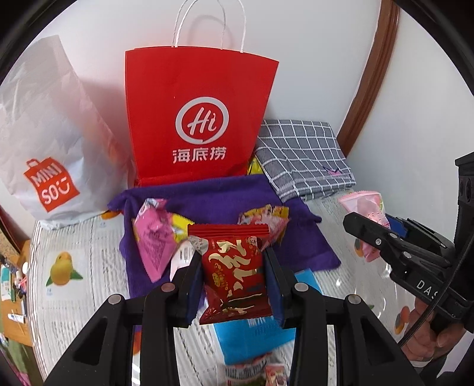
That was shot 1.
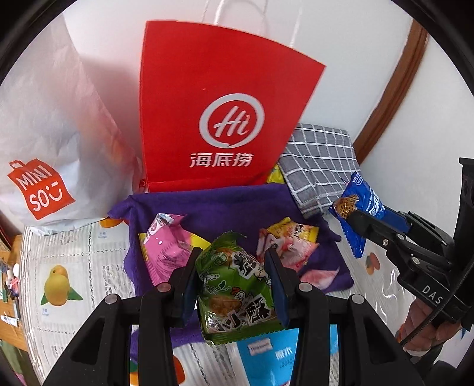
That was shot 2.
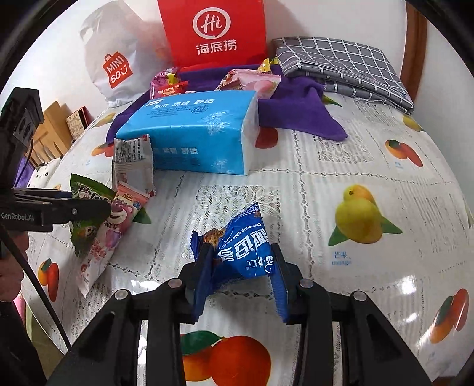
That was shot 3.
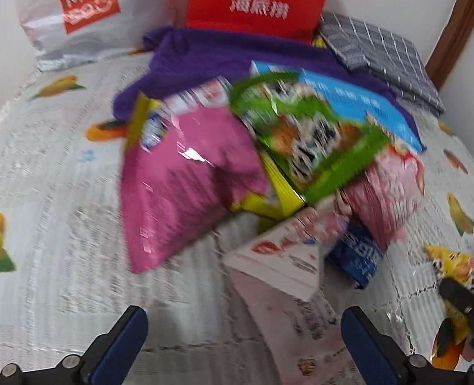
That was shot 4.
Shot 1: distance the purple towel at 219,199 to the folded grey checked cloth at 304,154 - 265 mm.
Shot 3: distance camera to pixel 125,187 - 166 mm.
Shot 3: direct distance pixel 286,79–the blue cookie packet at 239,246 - 331 mm.
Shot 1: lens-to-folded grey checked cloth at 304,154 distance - 447 mm.
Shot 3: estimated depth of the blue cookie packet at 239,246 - 107 mm.
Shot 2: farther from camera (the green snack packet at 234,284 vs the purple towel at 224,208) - The purple towel.
